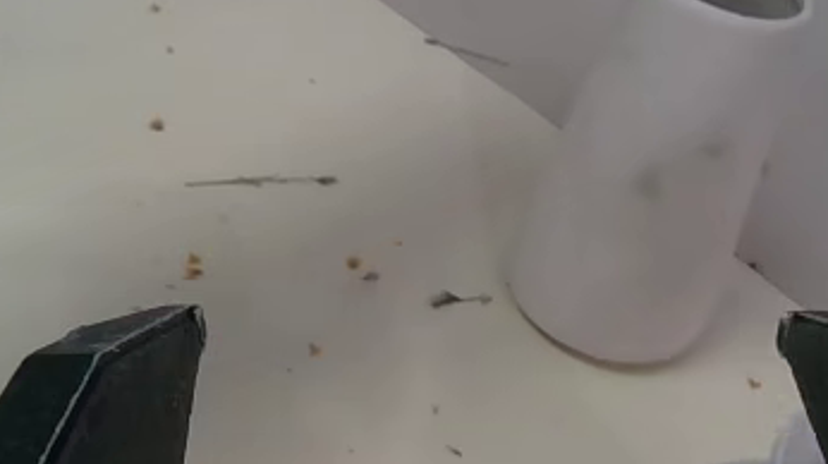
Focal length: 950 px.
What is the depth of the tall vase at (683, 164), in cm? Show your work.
Real size ≈ 6.6 cm
Edges: (570, 118), (752, 192)
Size in the image = √((752 - 570)² + (192 - 118)²) = 196 px
Distance = focal length · real size / size in the image = 950 · 6.6 / 196 = 32.0 cm
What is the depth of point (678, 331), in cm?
35.0
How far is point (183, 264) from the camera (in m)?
0.354
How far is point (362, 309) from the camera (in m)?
0.355
